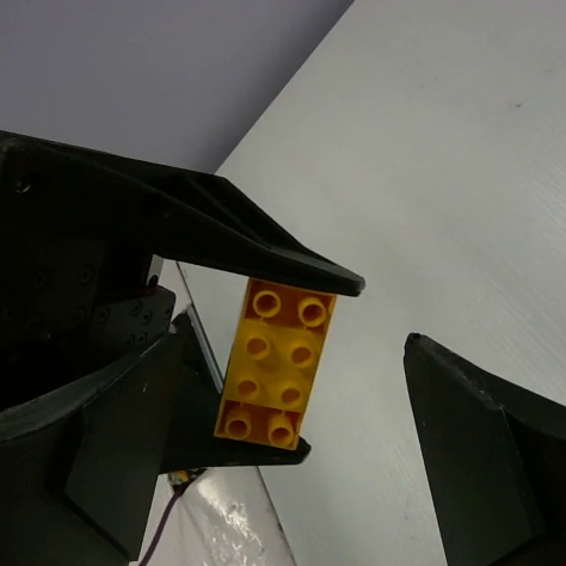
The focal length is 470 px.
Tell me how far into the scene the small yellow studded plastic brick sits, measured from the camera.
6.6 inches, roughly.
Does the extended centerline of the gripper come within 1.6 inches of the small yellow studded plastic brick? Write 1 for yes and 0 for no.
1
